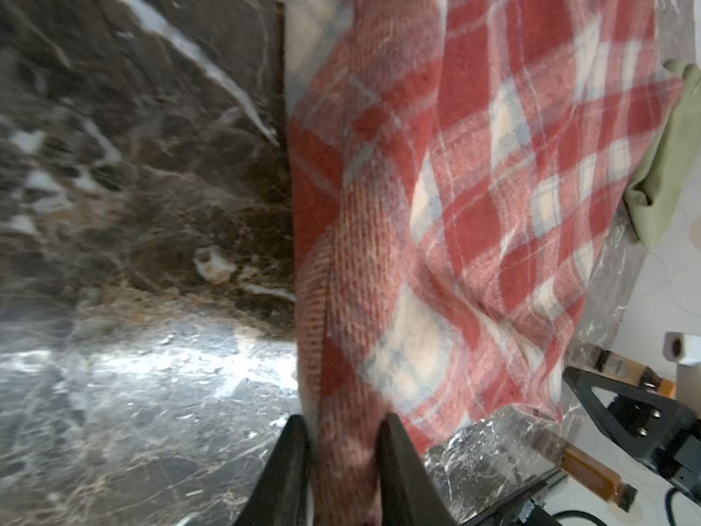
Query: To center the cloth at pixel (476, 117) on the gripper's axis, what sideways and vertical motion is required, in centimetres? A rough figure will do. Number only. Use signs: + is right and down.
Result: 8, -8
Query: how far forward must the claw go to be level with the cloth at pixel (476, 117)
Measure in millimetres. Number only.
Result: 126
